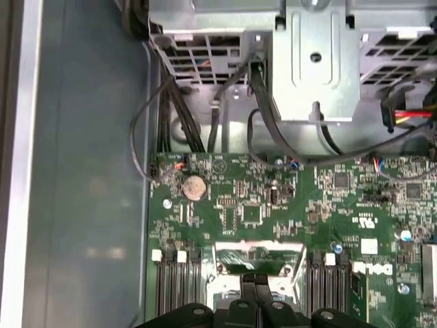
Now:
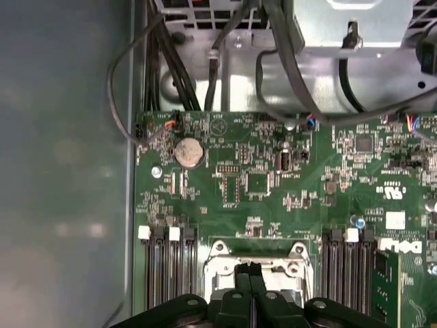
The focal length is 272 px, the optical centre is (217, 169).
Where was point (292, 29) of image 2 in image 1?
[272, 105]
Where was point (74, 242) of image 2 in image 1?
[104, 265]
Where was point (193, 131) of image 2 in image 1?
[198, 170]
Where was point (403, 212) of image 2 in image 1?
[375, 239]
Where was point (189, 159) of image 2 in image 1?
[195, 193]
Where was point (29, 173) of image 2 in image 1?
[79, 217]
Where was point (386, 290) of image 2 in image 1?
[359, 307]
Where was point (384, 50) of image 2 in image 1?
[341, 122]
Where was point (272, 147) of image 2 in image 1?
[264, 184]
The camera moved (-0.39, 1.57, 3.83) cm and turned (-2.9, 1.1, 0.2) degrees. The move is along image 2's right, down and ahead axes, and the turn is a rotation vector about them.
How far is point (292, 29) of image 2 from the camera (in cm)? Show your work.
In image 1: (272, 105)
Lens distortion: small
With the camera's turn undone = (272, 105) rotated by (2.9, -1.1, -0.2) degrees = (267, 90)
Parallax in y = 90 - 29 = 61 px
Pixels from centre = 90 - 169 = -79 px
Depth = (focal length * move down - pixels from centre * move ahead) / parallax = (272 * 1.57 - (-79) * 3.83) / 61 = (427.04 - (-302.57)) / 61 = 729.61 / 61 = 12.0 cm
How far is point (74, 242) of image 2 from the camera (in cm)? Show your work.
In image 1: (104, 265)
Lens distortion: small
With the camera's turn undone = (104, 265) rotated by (2.9, -1.1, -0.2) degrees = (100, 251)
Parallax in x = 100 - 74 = 26 px
Pixels from centre = 100 - 217 = -117 px
Depth = (focal length * move right - pixels from centre * move ahead) / parallax = (272 * (-0.39) - (-117) * 3.83) / 26 = (-106.08 - (-448.11)) / 26 = 342.03 / 26 = 13.2 cm
